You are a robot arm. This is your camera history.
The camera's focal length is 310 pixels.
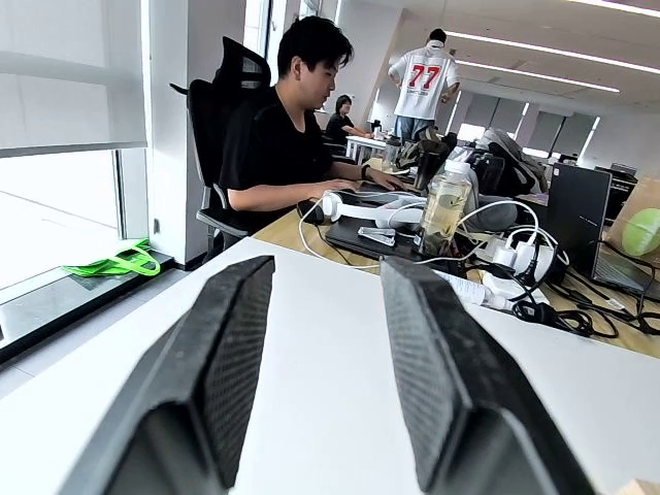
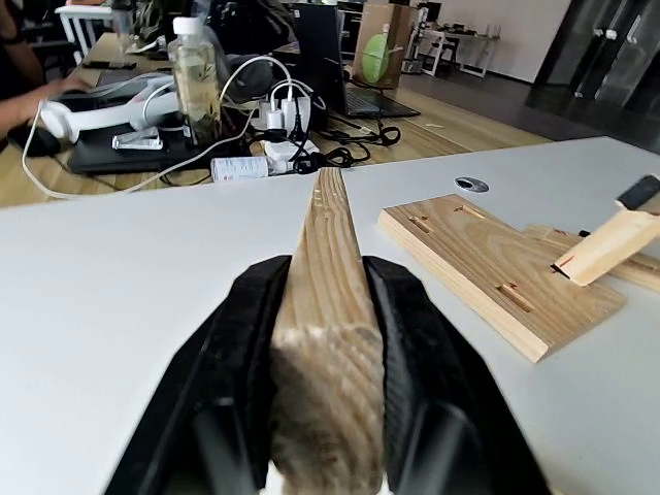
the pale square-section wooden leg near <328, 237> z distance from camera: 10.6 cm
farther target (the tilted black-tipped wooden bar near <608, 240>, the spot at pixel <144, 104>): the spot at pixel <144, 104>
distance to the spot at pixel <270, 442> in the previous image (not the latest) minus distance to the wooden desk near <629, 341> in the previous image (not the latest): -27.7 cm
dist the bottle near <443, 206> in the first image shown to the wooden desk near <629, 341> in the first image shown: 37.7 cm
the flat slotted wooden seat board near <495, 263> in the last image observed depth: 34.8 cm
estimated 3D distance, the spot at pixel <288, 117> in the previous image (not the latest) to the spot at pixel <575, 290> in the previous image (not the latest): 94.0 cm
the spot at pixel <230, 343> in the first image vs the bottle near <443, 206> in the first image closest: the spot at pixel <230, 343> in the first image
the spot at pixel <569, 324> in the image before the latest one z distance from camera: 48.9 cm
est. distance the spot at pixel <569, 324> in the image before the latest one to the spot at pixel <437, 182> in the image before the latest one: 31.3 cm
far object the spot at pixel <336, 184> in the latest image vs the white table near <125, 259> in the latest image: the white table near <125, 259> in the latest image
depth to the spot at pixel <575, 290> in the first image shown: 68.4 cm
